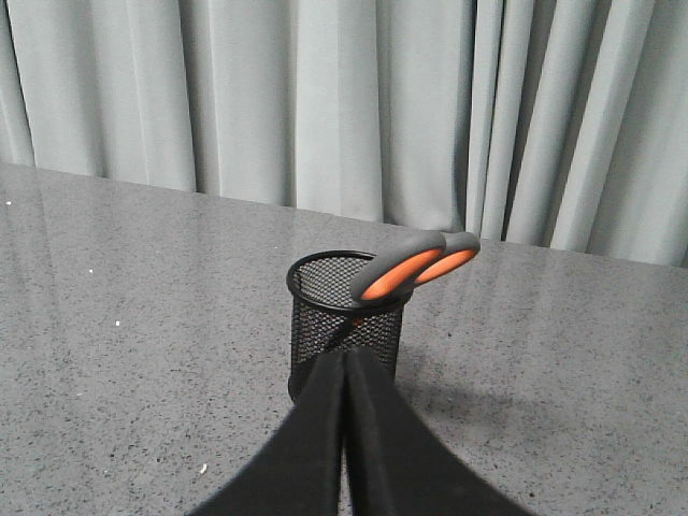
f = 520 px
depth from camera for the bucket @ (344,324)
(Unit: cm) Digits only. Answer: 33.8
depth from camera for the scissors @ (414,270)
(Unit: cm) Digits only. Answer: 29.8
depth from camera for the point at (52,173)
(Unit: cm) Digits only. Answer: 81.8
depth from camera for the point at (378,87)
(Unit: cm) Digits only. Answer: 70.1
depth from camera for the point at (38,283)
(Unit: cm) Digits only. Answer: 52.0
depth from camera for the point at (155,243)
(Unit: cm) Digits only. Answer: 62.2
